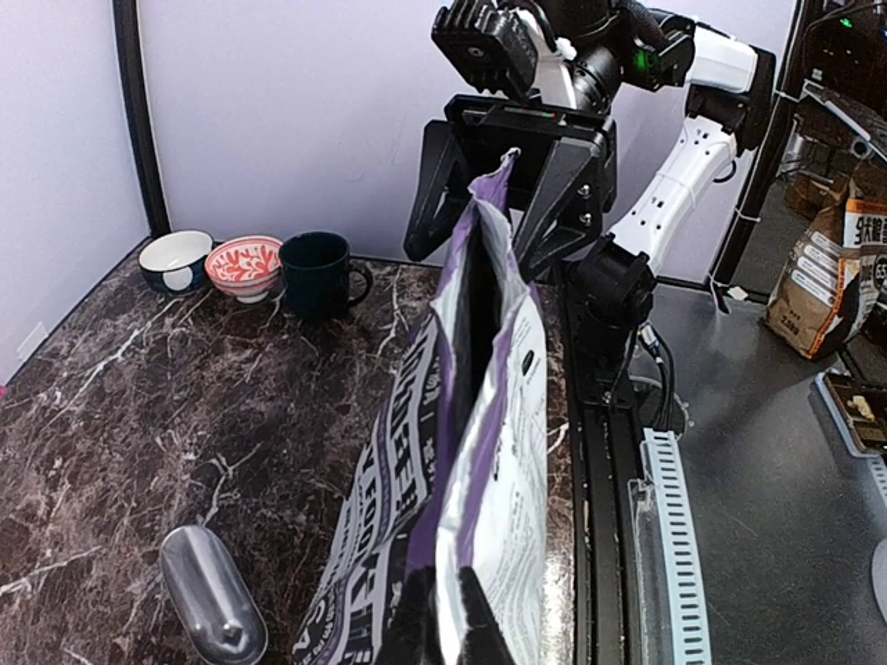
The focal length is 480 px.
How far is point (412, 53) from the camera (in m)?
0.577
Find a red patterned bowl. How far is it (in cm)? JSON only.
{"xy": [244, 265], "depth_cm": 64.0}
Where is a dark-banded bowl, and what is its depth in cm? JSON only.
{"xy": [178, 259], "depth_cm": 58.1}
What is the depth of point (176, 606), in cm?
26.9
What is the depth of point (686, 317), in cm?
65.9
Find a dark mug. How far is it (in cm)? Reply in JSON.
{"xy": [318, 272], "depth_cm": 54.2}
